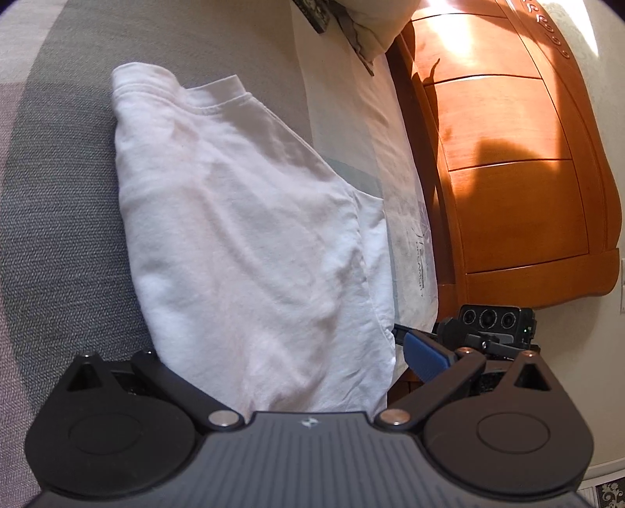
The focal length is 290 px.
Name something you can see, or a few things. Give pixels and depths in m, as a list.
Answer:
- pillow (367, 23): 0.387 m
- folded white T-shirt (242, 242): 0.152 m
- wooden headboard (508, 156): 0.574 m

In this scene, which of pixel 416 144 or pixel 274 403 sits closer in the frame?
pixel 274 403

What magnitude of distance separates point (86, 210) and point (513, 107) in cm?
87.7

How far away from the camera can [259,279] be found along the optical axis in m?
0.16

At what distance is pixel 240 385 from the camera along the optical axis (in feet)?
0.40

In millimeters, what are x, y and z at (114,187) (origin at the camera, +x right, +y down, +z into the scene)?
(-91, -36, 111)

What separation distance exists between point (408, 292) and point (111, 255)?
1.397 feet

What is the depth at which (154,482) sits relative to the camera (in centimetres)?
3.8

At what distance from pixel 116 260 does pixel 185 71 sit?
12.8cm

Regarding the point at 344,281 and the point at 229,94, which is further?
the point at 344,281

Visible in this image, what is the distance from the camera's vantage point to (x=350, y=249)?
25.0 cm

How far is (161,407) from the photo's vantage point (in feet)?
0.20

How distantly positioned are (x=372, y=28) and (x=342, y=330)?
0.52m

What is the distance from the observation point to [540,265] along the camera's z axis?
1.831 ft

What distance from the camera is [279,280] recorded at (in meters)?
0.17

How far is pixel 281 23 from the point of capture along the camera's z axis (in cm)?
24.5

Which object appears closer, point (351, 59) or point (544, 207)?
point (351, 59)

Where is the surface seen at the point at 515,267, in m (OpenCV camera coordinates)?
(0.506, 0.007, 0.590)
